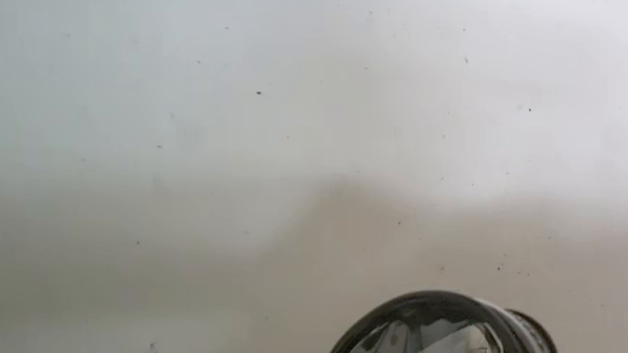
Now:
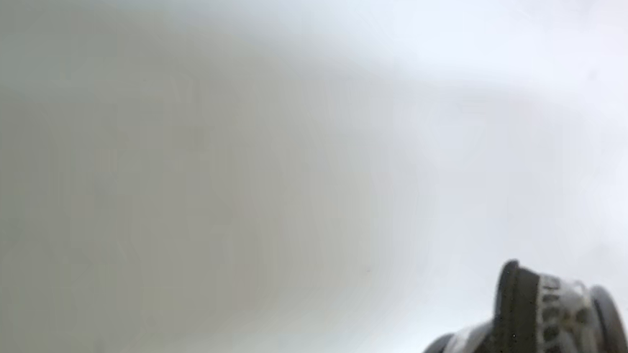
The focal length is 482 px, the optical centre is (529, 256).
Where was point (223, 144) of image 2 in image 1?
[284, 135]
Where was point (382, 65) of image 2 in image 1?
[452, 55]
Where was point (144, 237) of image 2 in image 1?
[201, 227]
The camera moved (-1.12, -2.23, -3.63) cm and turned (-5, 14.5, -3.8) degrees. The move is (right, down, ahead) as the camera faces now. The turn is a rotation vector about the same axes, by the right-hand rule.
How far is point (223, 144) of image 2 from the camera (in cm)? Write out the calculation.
Match in image 1: (284, 135)
Lens distortion: small, but non-square pixels can throw off triangulation
Depth ≈ 17.6 cm
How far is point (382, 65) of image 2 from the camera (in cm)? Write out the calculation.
Match in image 1: (452, 55)
Lens distortion: small, but non-square pixels can throw off triangulation
Depth ≈ 23.7 cm
